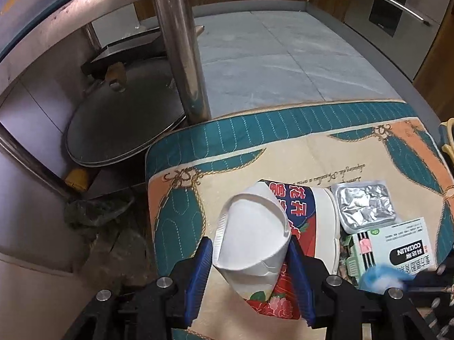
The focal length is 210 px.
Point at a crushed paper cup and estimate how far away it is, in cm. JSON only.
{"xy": [252, 231], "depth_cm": 11.3}
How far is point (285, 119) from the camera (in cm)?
29.4
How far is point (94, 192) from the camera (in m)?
0.375
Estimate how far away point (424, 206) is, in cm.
23.7
